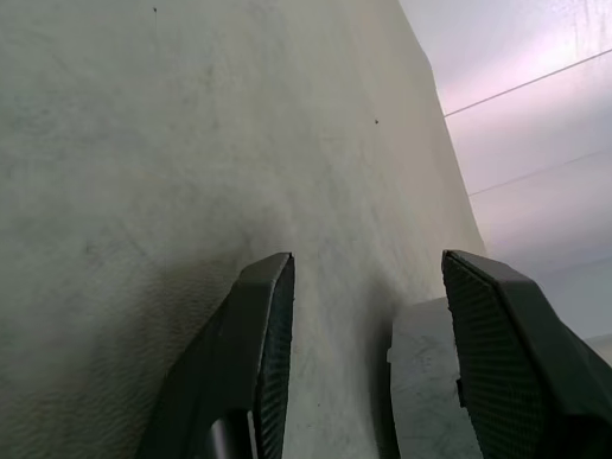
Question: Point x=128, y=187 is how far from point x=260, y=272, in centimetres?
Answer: 2.9 cm

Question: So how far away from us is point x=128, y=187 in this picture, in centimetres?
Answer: 8.6 cm

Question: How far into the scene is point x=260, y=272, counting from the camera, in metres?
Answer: 0.091 m

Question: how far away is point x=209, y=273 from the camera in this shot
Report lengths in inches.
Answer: 3.9 in

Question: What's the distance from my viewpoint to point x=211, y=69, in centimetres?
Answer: 12.5 cm

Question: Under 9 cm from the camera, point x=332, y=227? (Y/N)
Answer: N

